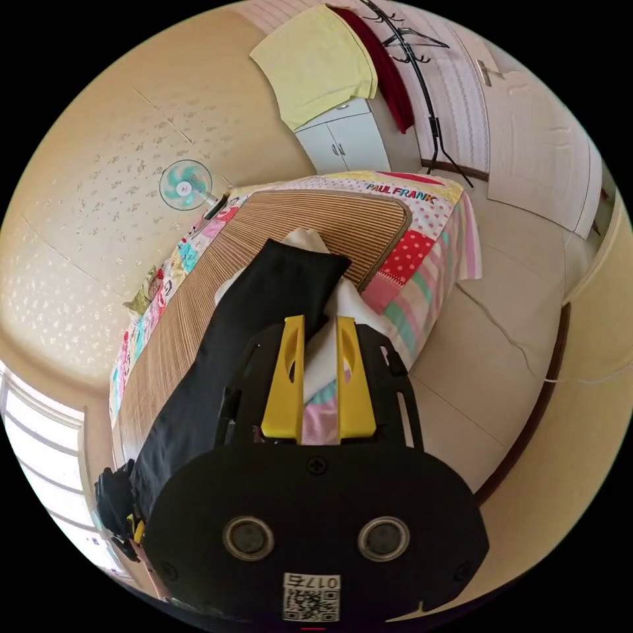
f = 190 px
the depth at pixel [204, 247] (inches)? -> 34.6
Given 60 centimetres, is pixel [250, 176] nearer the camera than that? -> no
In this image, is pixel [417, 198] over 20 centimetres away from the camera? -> yes
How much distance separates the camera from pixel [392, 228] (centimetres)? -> 33.7
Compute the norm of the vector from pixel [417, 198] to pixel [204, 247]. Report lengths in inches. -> 40.6
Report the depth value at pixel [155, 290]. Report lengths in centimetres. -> 112.8
